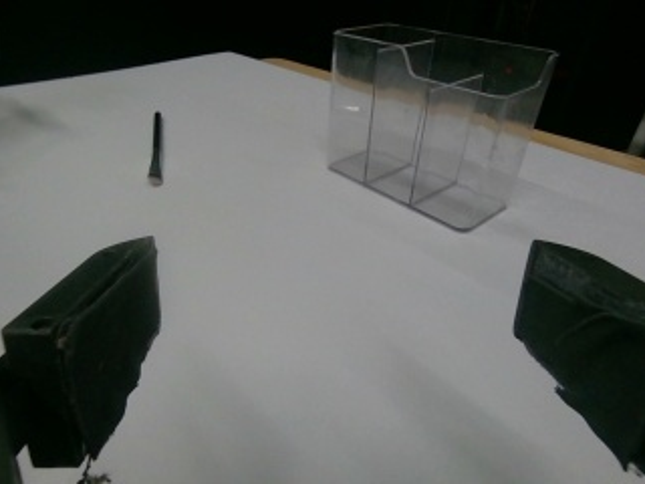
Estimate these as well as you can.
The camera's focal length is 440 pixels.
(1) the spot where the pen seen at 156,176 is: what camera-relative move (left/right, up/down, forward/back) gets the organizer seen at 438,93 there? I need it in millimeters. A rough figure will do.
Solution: left by 186, down by 36, forward by 79
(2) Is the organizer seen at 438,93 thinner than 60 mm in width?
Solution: nope
